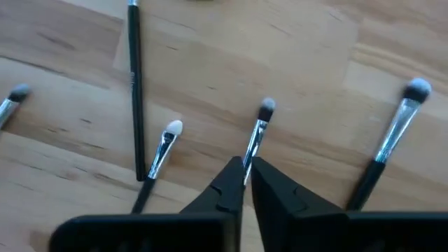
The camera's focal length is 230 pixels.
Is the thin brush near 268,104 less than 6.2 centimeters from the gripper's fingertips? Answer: yes
